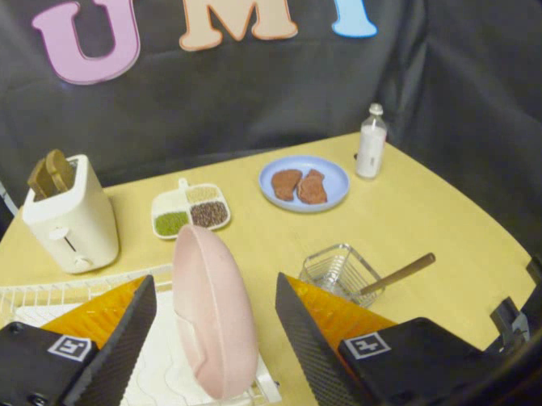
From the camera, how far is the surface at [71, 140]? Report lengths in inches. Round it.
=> 24 in from the camera.
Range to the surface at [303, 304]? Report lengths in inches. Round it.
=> Maybe 5 in.
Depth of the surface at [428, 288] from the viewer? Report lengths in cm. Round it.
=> 37 cm.
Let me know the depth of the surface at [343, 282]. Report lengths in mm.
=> Close to 370 mm.
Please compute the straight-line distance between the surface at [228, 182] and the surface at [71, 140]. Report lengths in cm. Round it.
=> ~51 cm
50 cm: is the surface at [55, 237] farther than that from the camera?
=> No.
